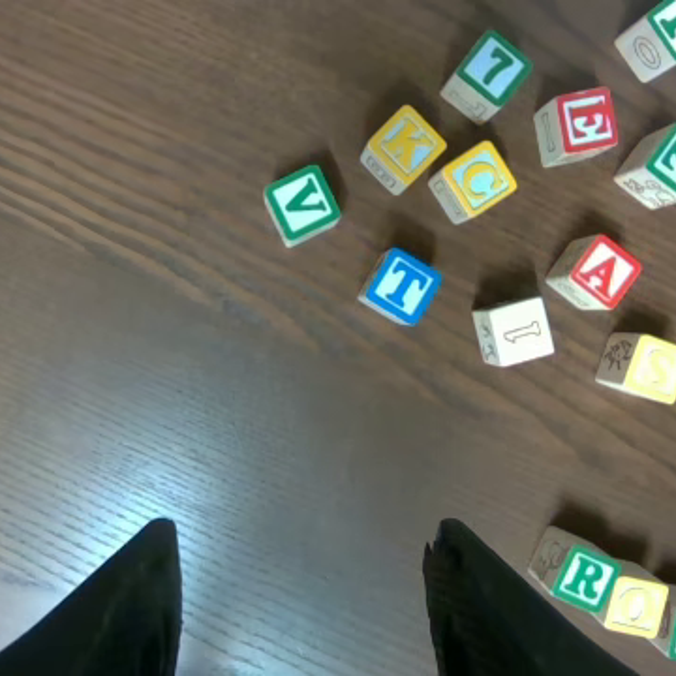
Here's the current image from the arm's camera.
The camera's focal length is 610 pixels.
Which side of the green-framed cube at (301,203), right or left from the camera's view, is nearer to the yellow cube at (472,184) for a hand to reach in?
right
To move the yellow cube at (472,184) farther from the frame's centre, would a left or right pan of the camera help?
left
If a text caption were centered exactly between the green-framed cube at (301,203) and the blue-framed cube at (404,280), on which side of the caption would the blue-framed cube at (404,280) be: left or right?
right
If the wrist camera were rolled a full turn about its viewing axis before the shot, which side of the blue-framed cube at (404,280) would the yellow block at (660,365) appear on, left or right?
right
